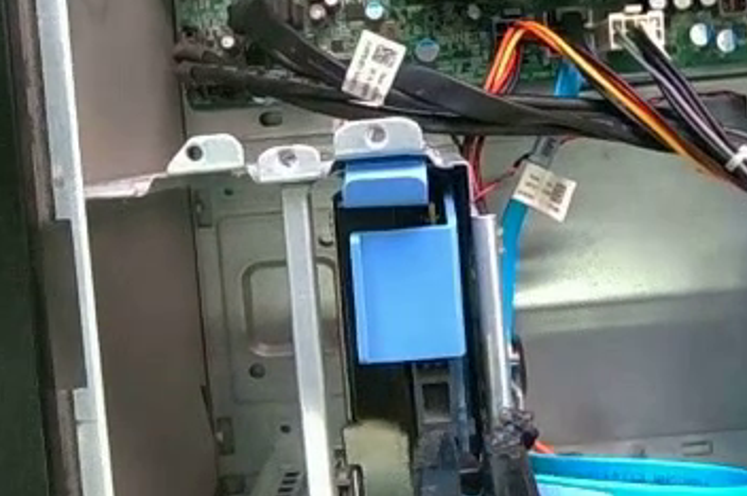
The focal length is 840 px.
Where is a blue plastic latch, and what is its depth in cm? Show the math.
Position in the image: (406, 270)
Endpoints: (403, 229), (413, 362)
Size in pixels = √((413 − 403)² + (362 − 229)²) = 133 px
Physical size ≈ 2.6 cm
Depth = focal length × physical size / size in pixels = 840 × 2.6 / 133 = 16.4 cm
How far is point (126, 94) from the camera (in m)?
0.252
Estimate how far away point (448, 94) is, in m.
0.235
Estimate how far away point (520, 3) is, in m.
0.300
